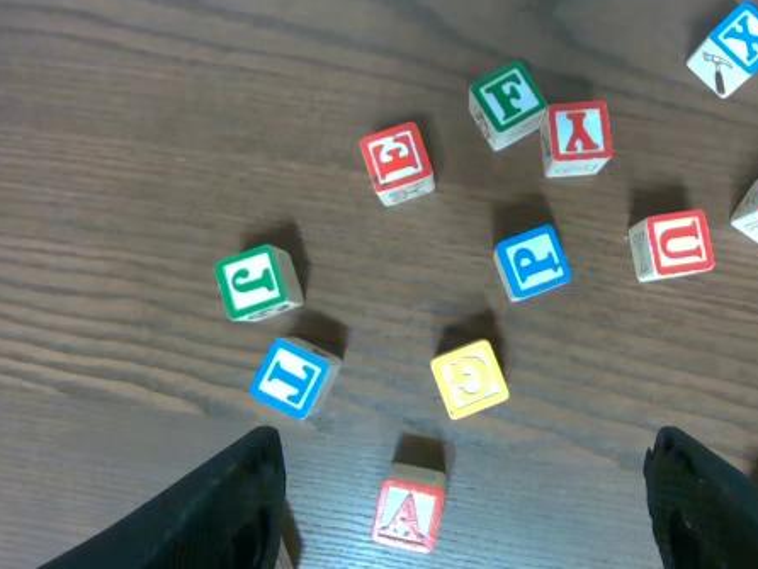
Q: To grab the blue-framed cube at pixel x=531, y=257, should the gripper move toward the right or left side of the image?
A: right
Q: Does the blue-framed cube at pixel x=531, y=257 lie within pixel columns width / 2 to width?
A: yes
